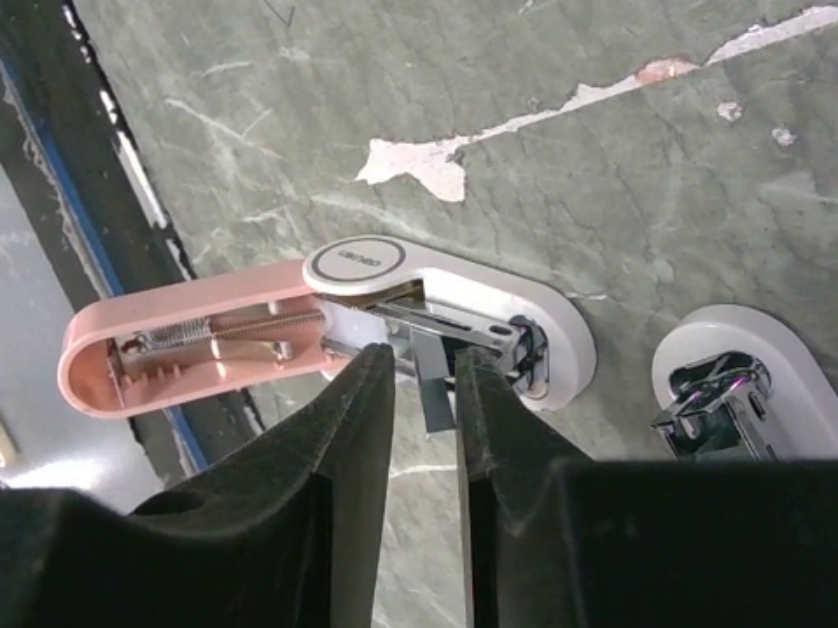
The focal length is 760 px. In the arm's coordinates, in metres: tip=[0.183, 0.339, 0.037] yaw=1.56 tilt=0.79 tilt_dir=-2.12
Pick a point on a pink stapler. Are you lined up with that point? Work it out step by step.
Pink stapler: at (175, 343)
Where the gripper would land, going straight down: (476, 327)
Gap right in the image ≈ -0.052 m
Gap up in the image ≈ -0.007 m
Image right, in the arm's axes = (cos(yaw), sin(yaw)) = (cos(1.56), sin(1.56)) = (0.011, 1.000)
Image up, in the arm's axes = (-sin(yaw), cos(yaw)) = (-1.000, 0.011)
Move = gap right * image right + gap up * image up = -0.052 * (0.011, 1.000) + (-0.007) * (-1.000, 0.011) = (0.006, -0.052) m
New position = tip + move = (0.183, 0.339) + (0.006, -0.052) = (0.189, 0.287) m
Length of the move = sqrt(0.006^2 + (-0.052)^2) = 0.052 m
Lined up (within 0.02 m)? 0.052 >= 0.02, so no
